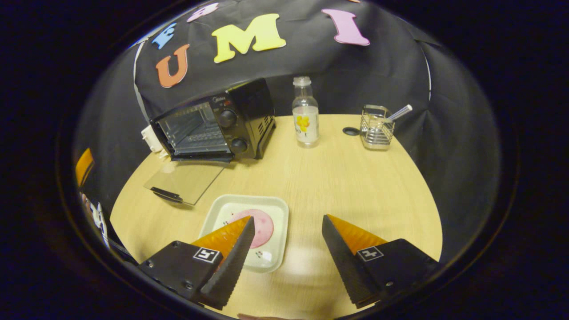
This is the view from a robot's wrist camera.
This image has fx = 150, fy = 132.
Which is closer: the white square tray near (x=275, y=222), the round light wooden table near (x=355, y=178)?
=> white square tray
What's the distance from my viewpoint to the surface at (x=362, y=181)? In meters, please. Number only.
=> 0.246
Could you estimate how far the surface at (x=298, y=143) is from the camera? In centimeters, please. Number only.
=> 37.1
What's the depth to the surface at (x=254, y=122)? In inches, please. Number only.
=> 12.4
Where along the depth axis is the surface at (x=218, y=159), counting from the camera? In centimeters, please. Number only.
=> 34.1
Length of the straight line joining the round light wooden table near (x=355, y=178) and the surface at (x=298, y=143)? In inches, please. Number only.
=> 7.1
